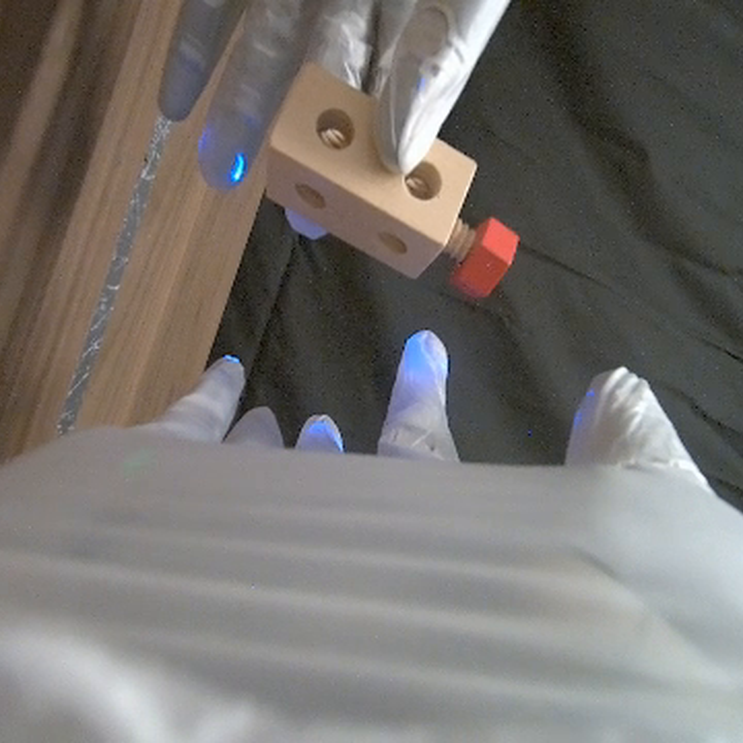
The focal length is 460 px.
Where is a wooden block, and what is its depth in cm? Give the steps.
Pixel: (384, 209)
Endpoints: (276, 122), (455, 224)
Size in pixels = sqrt((455 - 276)^2 + (224 - 122)^2) = 206 px
Real size: about 5.8 cm
Depth = focal length * real size / size in pixels = 460 * 5.8 / 206 = 13.0 cm
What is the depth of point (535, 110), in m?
0.592
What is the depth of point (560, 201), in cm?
59.5
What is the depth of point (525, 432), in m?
0.587
